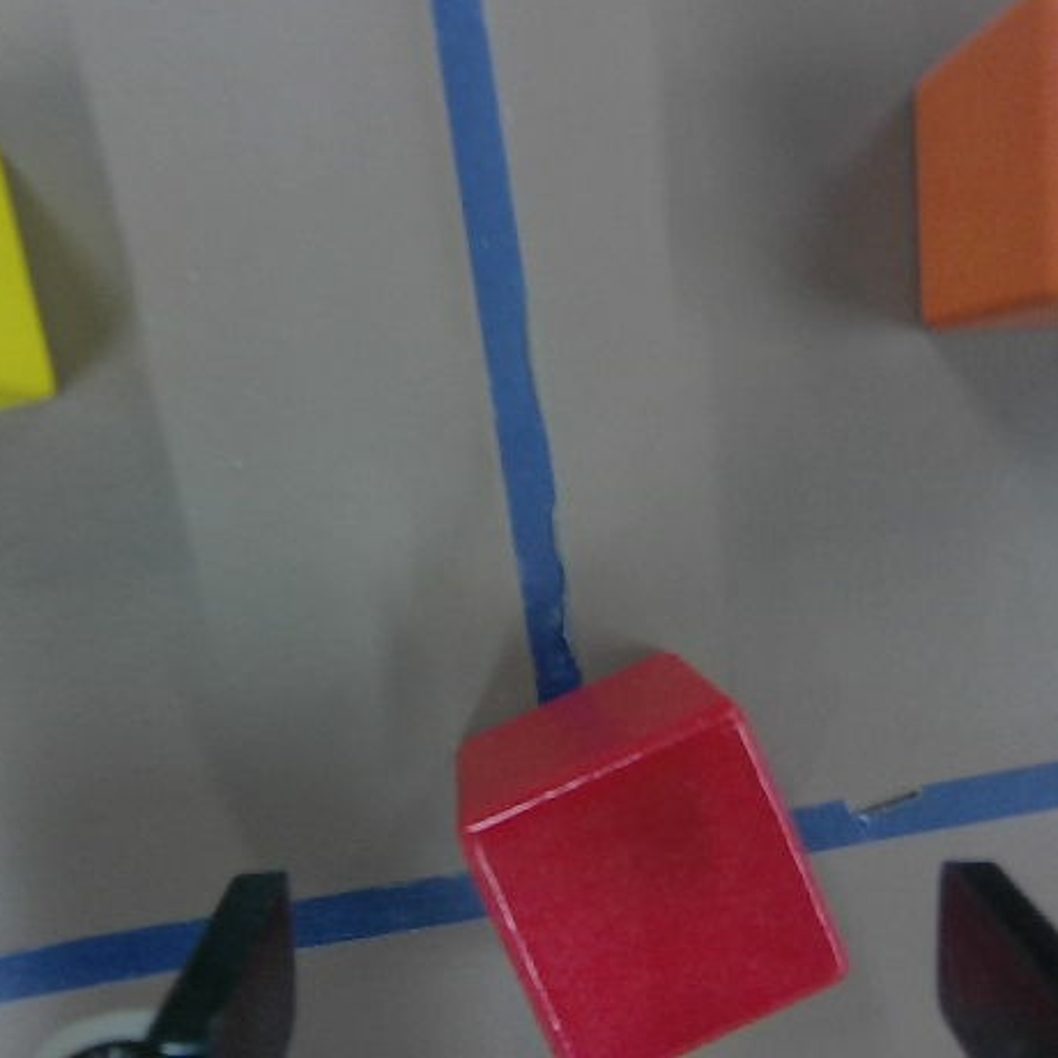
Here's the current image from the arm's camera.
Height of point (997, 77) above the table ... 3.6 cm
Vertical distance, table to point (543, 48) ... 0.0 cm
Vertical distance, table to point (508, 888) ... 4.9 cm
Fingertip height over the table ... 7.8 cm
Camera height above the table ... 23.2 cm
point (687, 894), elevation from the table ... 4.8 cm
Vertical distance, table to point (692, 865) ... 4.8 cm
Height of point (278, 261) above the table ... 0.0 cm
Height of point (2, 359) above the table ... 2.8 cm
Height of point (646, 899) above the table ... 4.8 cm
